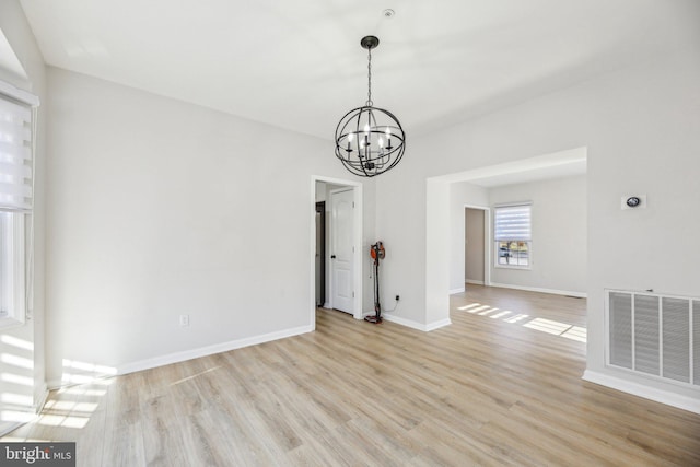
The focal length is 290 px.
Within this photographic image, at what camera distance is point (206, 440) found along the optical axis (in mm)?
1902

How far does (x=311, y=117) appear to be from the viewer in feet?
11.6

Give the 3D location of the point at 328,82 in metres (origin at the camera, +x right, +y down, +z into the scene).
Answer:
(-0.20, -1.44, 2.76)

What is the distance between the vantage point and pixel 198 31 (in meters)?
2.11

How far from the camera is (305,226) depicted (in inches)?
161

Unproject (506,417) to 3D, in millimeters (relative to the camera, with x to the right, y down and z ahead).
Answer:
(1156, 1353, 2139)

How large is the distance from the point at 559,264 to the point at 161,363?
7775mm

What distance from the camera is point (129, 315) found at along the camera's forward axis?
2.84 meters

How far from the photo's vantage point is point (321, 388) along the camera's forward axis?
2.54 meters

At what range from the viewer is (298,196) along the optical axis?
3990 mm

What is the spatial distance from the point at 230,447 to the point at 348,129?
353 cm

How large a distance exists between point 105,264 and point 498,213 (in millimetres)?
8209

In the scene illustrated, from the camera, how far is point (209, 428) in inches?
79.7

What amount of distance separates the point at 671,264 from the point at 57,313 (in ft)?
16.9

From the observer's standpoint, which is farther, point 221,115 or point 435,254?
point 435,254

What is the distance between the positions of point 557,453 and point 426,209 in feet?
9.62

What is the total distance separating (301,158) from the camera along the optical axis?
13.2ft

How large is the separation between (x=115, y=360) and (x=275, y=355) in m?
1.49

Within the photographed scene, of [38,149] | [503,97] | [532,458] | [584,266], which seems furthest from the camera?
[584,266]

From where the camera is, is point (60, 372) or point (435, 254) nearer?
point (60, 372)

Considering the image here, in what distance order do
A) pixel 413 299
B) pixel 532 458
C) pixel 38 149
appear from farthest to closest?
pixel 413 299 > pixel 38 149 > pixel 532 458

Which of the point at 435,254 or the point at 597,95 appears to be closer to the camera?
the point at 597,95

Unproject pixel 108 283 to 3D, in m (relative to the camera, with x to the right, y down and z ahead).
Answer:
(-2.28, 0.48, 2.74)
